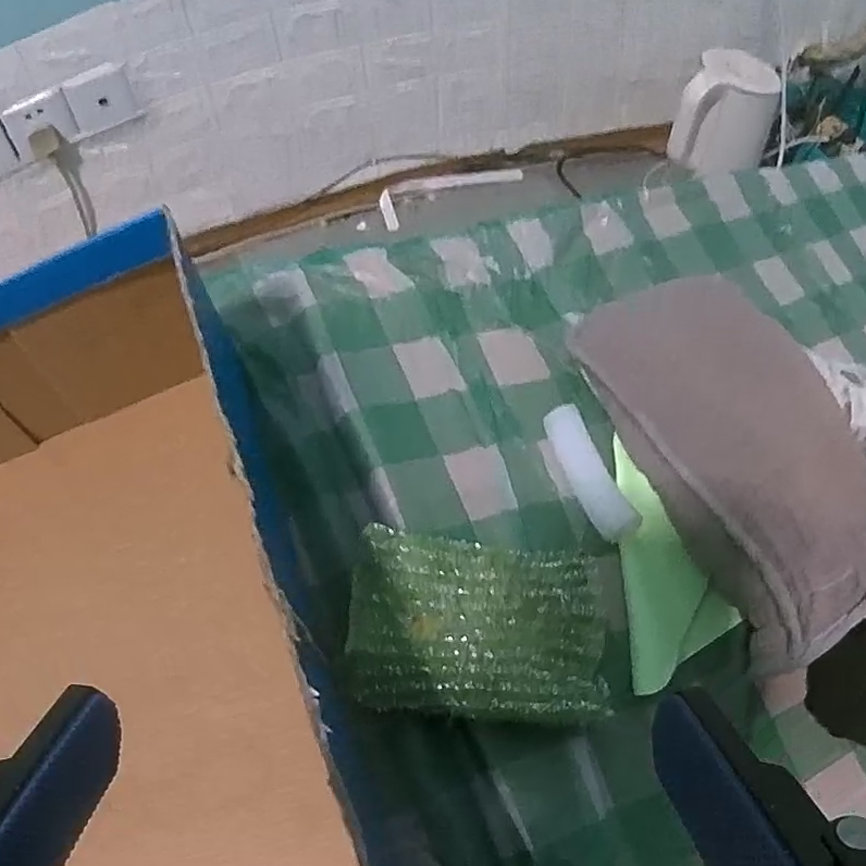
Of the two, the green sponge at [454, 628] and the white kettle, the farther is the white kettle.
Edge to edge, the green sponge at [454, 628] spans 7.0 centimetres.
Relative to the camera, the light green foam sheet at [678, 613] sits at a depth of 27.4 centimetres.
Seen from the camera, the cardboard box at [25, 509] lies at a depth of 32.9 centimetres.
